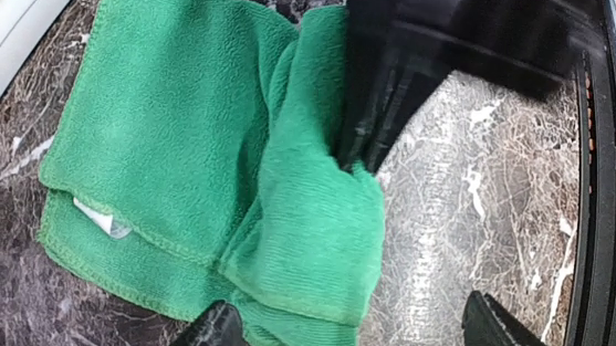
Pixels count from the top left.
Reaching the green towel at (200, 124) means the fingers travel 2.9 inches left, 0.4 inches up and 3.9 inches forward.
